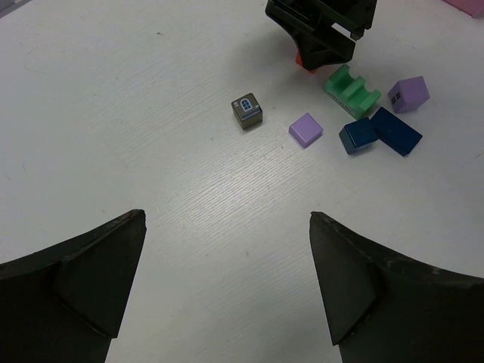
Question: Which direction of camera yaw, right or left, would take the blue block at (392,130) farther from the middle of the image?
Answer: Left

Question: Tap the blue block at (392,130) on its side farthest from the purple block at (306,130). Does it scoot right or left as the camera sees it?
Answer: Left

